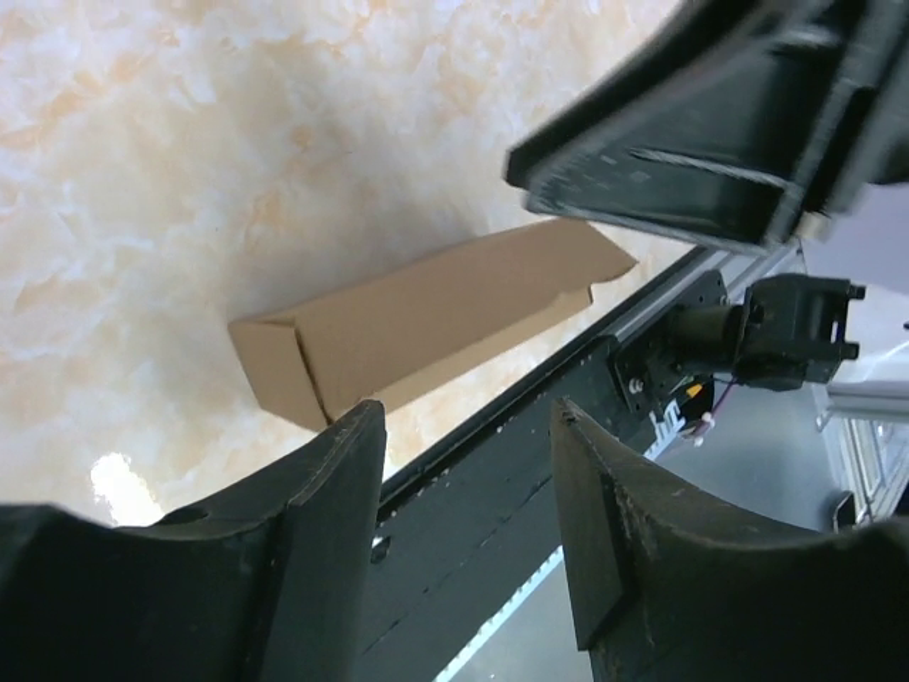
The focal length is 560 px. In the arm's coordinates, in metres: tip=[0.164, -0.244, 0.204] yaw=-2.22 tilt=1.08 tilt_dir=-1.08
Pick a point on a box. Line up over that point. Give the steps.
Box: at (392, 337)
Spot straight below the gripper: (308, 398)
Gap right in the image ≈ 0.021 m
Gap up in the image ≈ 0.025 m
Image right, in the arm's axes = (cos(yaw), sin(yaw)) = (cos(-2.22), sin(-2.22)) = (-0.605, -0.797)
Image up, in the arm's axes = (-sin(yaw), cos(yaw)) = (0.797, -0.605)
Move = gap right · image right + gap up · image up = 0.021 · (-0.605, -0.797) + 0.025 · (0.797, -0.605) = (0.007, -0.032) m
Target = tip + move = (0.164, -0.244) + (0.007, -0.032) = (0.171, -0.276) m
Distance to move = √(0.007² + (-0.032)²) = 0.033 m
Lined up already (within 0.02 m)? 0.033 ≥ 0.02, so no
